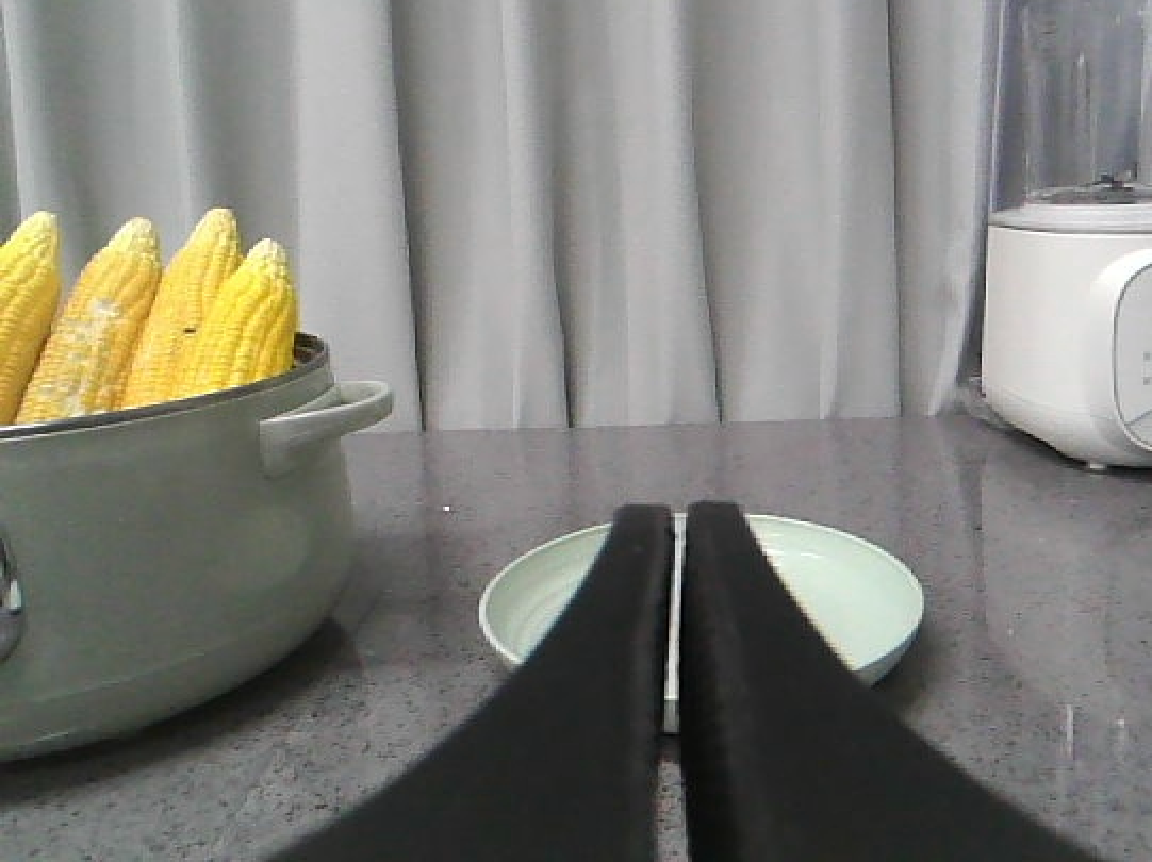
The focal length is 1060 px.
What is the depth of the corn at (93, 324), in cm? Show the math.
Actual size ≈ 4.0 cm
Edge pixels: (59, 310), (132, 341)
Size in the image = sqrt((132 - 59)^2 + (341 - 310)^2) = 79 px
Depth = focal length * actual size / size in the image = 1060 * 4.0 / 79 = 53.7 cm
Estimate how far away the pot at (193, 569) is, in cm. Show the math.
Actual size ≈ 11.9 cm
Edge pixels: (143, 408), (230, 686)
Size in the image = sqrt((230 - 143)^2 + (686 - 408)^2) = 291 px
Depth = focal length * actual size / size in the image = 1060 * 11.9 / 291 = 43.3 cm
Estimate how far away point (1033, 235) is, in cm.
74.7
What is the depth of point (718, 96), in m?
0.874
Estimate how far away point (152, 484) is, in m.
0.396
